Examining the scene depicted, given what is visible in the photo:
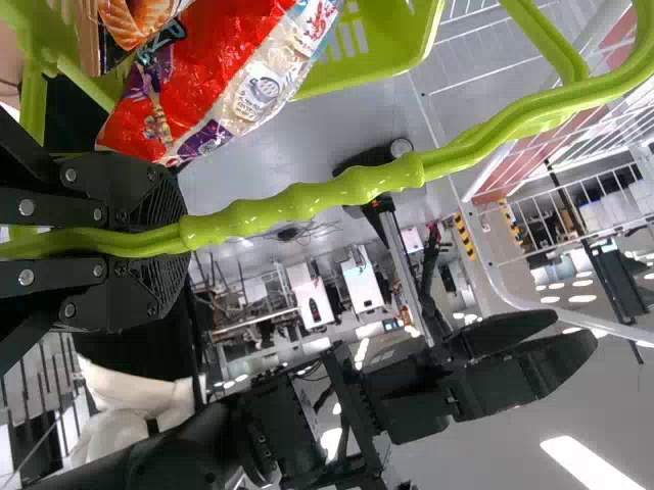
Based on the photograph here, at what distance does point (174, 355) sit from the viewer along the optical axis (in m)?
1.121

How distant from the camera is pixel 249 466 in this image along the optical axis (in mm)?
301

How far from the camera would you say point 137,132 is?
216 mm

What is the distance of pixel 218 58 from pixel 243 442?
0.266 meters

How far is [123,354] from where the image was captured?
108.4 centimetres

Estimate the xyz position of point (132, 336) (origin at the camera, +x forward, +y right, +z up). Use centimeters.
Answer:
(108.9, -52.9, -26.1)

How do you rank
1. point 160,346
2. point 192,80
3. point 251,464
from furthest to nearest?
point 160,346 → point 251,464 → point 192,80

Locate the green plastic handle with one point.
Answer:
(307, 202)

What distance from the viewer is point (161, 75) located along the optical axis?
0.202 metres

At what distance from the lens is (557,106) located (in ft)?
0.457

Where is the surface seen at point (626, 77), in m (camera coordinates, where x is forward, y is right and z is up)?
(0.132, 0.100, 0.054)

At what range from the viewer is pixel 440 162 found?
136 mm

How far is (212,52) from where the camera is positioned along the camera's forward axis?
0.627 ft

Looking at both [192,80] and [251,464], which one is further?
[251,464]

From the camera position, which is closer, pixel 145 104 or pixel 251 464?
pixel 145 104

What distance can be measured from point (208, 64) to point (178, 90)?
0.022m

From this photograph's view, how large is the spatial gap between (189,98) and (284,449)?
251 mm

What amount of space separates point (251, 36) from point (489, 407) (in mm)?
238
